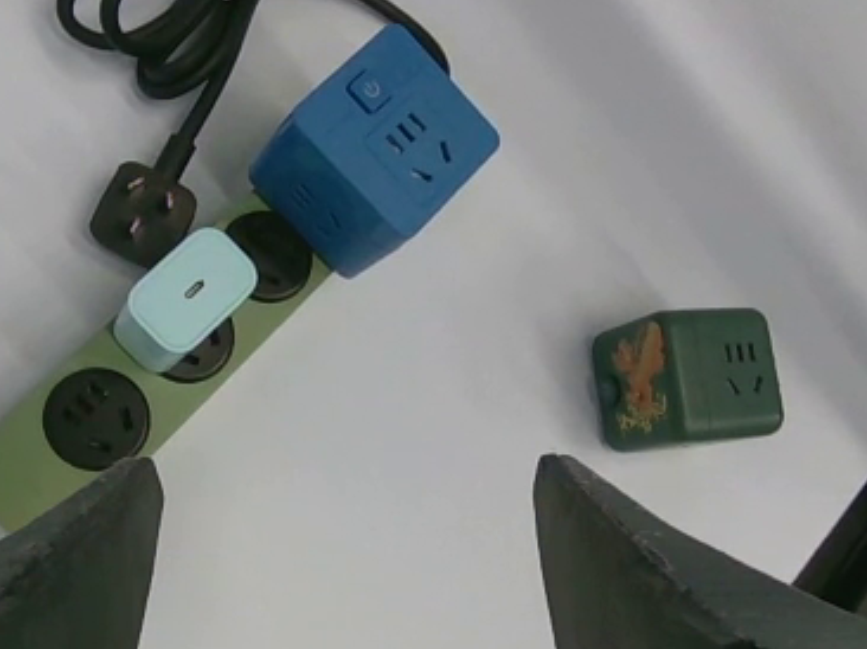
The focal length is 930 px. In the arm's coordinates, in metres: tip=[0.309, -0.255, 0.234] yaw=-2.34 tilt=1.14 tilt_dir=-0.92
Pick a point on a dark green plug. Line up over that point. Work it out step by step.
Dark green plug: at (681, 375)
Where the gripper would land: (165, 548)
Offset right in the image ~ 0.202 m
Offset up in the image ~ 0.070 m
Image right, in the arm's axes = (cos(yaw), sin(yaw)) = (cos(-2.34), sin(-2.34)) = (-0.696, -0.718)
Image up, in the arm's axes = (-sin(yaw), cos(yaw)) = (0.718, -0.696)
Move = offset right * image right + offset up * image up = 0.202 * (-0.696, -0.718) + 0.070 * (0.718, -0.696) = (-0.090, -0.194) m
Goal = tip + move = (0.309, -0.255) + (-0.090, -0.194) = (0.219, -0.449) m
Distance to move = sqrt((-0.090)**2 + (-0.194)**2) = 0.214 m
Lined up already (within 0.02 m)? 0.214 >= 0.02, so no
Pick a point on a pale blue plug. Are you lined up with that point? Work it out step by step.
Pale blue plug: at (200, 283)
Where the gripper would land: (165, 548)
Offset right in the image ~ -0.001 m
Offset up in the image ~ 0.083 m
Image right, in the arm's axes = (cos(yaw), sin(yaw)) = (cos(-2.34), sin(-2.34)) = (-0.696, -0.718)
Image up, in the arm's axes = (-sin(yaw), cos(yaw)) = (0.718, -0.696)
Move = offset right * image right + offset up * image up = -0.001 * (-0.696, -0.718) + 0.083 * (0.718, -0.696) = (0.060, -0.057) m
Goal = tip + move = (0.309, -0.255) + (0.060, -0.057) = (0.369, -0.312) m
Distance to move = sqrt(0.060**2 + (-0.057)**2) = 0.083 m
Lined up (within 0.02 m)? 0.083 >= 0.02, so no
